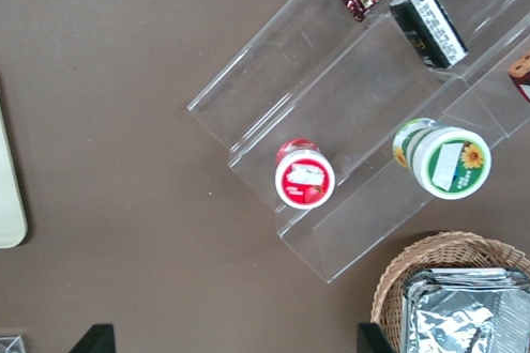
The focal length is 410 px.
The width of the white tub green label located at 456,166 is 4.2 centimeters.
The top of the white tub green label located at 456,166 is 23.3 centimeters above the tabletop.
